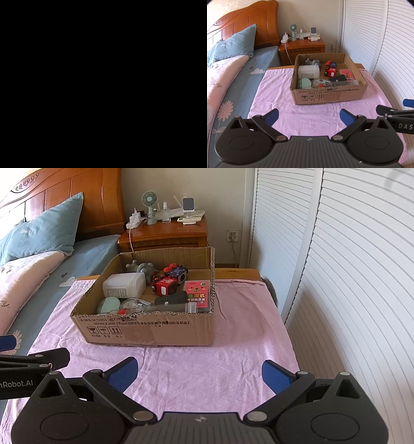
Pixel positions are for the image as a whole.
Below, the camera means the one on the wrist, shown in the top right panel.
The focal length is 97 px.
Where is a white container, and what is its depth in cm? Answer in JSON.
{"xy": [308, 73], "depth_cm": 36.5}
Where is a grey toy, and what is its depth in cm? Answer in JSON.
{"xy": [313, 63], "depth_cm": 42.0}
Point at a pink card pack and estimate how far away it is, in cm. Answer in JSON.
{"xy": [347, 74], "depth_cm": 38.6}
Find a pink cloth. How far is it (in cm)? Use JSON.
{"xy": [279, 93], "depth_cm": 37.1}
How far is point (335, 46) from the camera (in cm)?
130.8
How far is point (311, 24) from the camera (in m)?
1.062
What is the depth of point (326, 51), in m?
1.360
